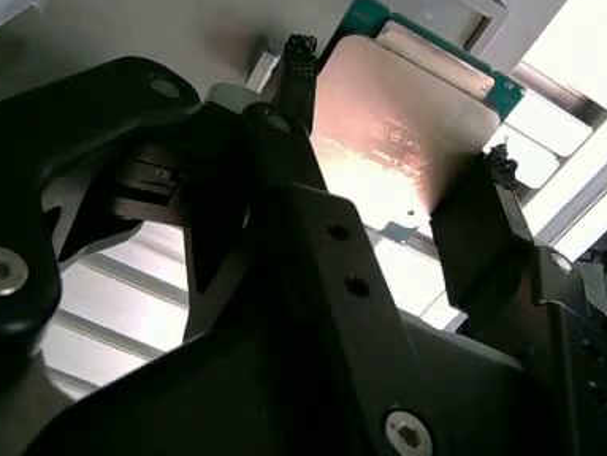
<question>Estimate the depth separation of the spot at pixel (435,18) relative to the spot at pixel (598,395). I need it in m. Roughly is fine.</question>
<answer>0.10</answer>
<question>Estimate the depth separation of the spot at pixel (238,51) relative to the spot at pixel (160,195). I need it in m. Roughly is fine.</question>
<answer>0.10</answer>
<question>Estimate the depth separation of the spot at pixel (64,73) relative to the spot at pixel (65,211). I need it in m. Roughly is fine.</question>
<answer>0.12</answer>
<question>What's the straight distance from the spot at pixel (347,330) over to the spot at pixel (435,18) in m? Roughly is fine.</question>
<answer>0.14</answer>
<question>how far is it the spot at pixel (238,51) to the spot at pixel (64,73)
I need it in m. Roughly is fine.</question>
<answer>0.06</answer>
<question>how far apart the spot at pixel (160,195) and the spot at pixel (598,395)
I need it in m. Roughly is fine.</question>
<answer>0.07</answer>
